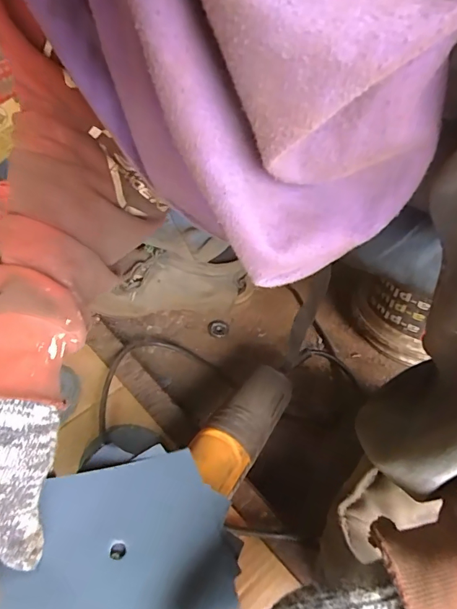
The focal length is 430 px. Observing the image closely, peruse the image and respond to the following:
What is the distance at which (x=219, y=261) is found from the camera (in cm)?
54.8

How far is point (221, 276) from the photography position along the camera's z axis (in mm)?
570

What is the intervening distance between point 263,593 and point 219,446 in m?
0.124

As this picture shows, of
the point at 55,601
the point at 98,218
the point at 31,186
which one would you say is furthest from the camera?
the point at 98,218

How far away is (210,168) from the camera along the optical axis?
0.152 meters

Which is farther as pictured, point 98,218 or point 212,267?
point 212,267

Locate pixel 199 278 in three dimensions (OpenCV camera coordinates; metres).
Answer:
(-0.039, -0.033, 0.566)

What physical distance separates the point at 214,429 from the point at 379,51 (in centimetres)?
33.9

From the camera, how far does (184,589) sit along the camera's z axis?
0.272 meters

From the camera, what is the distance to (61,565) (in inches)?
10.51

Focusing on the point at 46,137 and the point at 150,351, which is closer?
the point at 46,137

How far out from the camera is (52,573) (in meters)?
0.262

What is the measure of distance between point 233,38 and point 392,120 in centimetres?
5.1

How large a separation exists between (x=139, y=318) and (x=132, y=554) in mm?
369

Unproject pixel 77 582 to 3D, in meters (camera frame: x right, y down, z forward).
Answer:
(-0.097, 0.179, 0.264)

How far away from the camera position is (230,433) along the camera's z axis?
389 millimetres

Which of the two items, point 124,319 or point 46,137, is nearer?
point 46,137

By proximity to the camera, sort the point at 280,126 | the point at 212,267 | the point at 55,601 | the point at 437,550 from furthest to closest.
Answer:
the point at 212,267 > the point at 55,601 > the point at 437,550 > the point at 280,126

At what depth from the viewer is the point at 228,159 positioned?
0.153m

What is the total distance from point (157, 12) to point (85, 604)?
309mm

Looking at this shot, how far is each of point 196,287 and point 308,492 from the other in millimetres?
284

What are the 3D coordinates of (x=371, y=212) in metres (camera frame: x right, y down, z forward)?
(0.055, -0.035, 0.167)

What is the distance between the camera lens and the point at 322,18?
0.350ft
